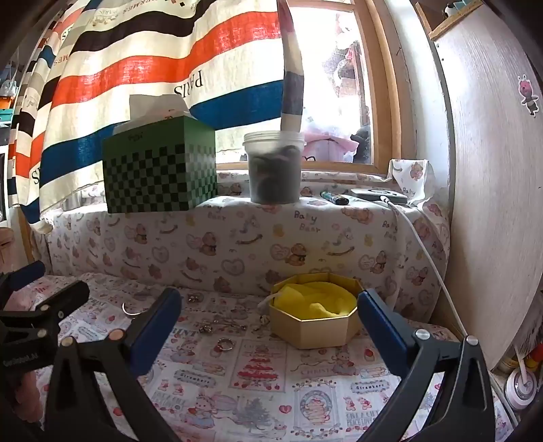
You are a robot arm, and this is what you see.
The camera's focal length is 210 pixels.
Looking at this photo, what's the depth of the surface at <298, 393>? 145 millimeters
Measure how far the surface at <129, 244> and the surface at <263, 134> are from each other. 297 millimeters
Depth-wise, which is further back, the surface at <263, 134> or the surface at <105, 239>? the surface at <105, 239>
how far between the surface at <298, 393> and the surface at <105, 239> 417 millimeters
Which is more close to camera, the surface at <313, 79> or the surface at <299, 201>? the surface at <299, 201>
